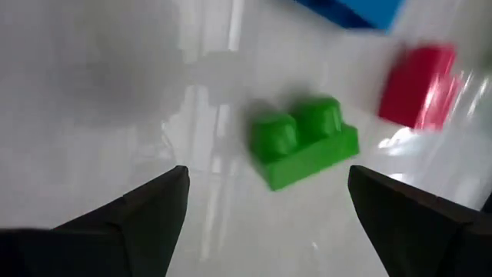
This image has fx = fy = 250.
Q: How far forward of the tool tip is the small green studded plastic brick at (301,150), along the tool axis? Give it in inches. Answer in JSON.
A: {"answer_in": 1.4}
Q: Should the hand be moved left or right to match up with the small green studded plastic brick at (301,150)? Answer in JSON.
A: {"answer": "right"}
